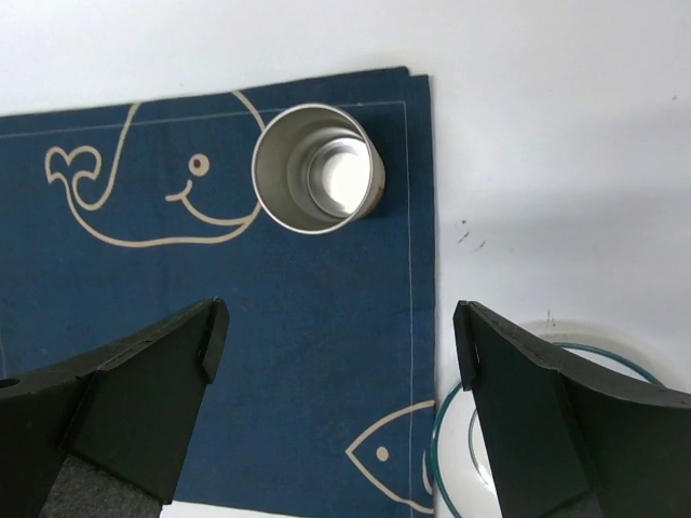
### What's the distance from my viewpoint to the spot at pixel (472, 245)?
Around 31.6 cm

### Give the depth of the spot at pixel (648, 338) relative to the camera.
Around 29.5 cm

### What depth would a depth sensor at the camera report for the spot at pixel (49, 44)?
Around 38.0 cm

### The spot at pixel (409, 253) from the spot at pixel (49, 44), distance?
Around 37.5 cm

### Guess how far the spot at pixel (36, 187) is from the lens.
Around 39.9 cm

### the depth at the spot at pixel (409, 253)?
Around 32.5 cm

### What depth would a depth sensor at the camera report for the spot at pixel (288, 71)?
Around 33.3 cm

